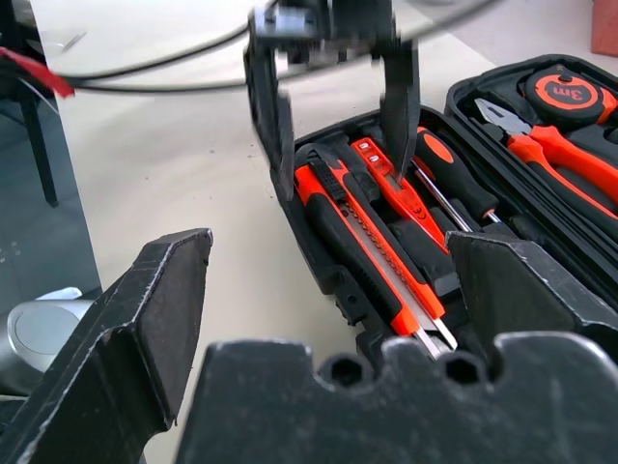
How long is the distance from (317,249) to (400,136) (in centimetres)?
8.6

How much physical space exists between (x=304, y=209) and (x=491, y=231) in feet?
0.374

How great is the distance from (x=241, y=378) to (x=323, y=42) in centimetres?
18.2

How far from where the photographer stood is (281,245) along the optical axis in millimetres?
256

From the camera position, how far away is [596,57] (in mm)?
378

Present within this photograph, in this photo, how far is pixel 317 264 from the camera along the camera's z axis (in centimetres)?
21.7

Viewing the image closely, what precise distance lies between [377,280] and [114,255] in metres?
0.168

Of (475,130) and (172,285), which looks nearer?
(172,285)

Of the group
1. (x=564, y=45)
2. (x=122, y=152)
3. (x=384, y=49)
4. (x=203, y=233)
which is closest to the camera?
(x=203, y=233)

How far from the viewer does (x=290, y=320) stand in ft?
0.739

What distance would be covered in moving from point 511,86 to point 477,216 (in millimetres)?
138

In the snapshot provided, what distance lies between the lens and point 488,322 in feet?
0.278

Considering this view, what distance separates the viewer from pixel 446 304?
217 mm

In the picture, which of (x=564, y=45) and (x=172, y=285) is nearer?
(x=172, y=285)

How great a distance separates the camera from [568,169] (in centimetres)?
26.1

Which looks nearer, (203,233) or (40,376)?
(203,233)

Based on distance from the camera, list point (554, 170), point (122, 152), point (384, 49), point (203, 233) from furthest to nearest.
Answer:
1. point (122, 152)
2. point (554, 170)
3. point (384, 49)
4. point (203, 233)

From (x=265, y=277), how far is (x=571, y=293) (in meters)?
0.193

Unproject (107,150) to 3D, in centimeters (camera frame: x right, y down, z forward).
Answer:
(-15.9, -6.2, 30.4)

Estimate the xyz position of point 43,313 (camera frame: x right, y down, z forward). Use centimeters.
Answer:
(-24.9, 8.1, 35.9)

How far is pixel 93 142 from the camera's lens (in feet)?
1.016

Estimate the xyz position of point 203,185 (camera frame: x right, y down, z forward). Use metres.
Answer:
(-0.076, -0.032, 0.285)

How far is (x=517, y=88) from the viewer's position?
1.021 ft
